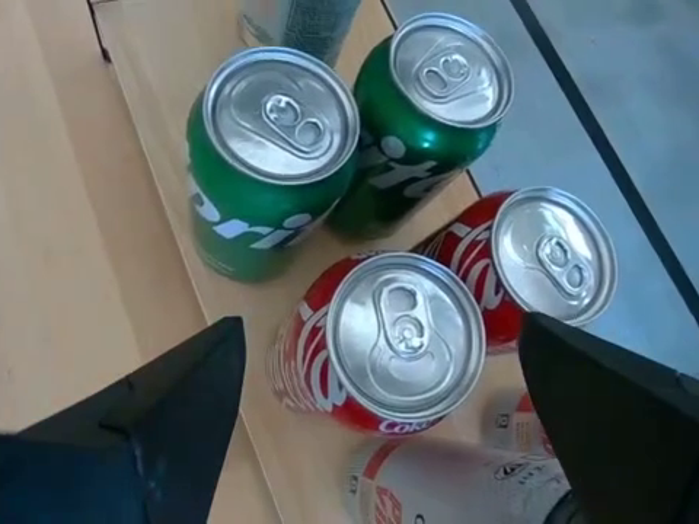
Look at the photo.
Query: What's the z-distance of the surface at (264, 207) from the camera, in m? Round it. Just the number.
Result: 0.17
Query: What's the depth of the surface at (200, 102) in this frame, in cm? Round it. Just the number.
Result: 16
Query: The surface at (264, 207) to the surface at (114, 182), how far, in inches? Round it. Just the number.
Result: 7
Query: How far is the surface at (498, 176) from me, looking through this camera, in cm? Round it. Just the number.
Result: 151
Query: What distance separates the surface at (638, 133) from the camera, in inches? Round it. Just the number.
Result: 70
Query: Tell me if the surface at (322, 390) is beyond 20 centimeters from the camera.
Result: no
